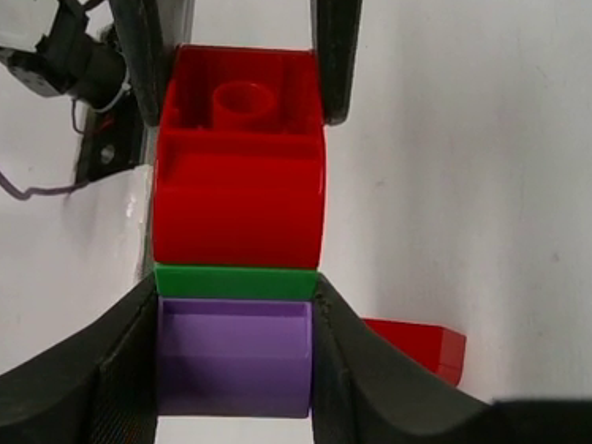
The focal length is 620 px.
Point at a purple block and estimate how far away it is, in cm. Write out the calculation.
Position in the image: (230, 356)
Opposite edges: (233, 414), (235, 300)
Span in pixels = √((235 - 233)² + (414 - 300)²) = 114 px
Actual span ≈ 2.3 cm
Distance from the camera = focal length · actual span / span in pixels = 620 · 2.3 / 114 = 12.5 cm
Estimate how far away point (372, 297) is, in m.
0.39
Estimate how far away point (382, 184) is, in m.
0.41
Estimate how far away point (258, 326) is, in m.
0.12
